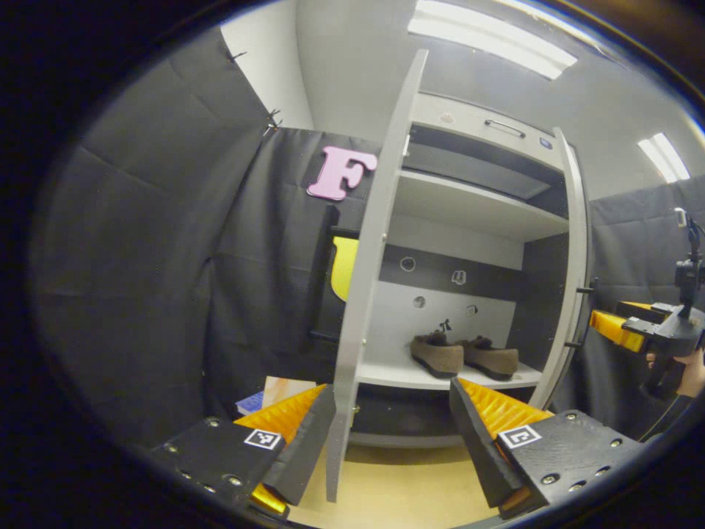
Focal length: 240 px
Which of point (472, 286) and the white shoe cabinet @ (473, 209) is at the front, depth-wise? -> The nearer one is the white shoe cabinet @ (473, 209).
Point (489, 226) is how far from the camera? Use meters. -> Close to 0.582 meters.
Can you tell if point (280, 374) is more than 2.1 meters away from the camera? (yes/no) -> No.
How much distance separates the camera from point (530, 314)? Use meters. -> 0.537 meters, roughly.
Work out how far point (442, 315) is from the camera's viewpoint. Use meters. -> 0.655 meters, roughly.
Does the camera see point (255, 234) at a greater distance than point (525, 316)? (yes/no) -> Yes.
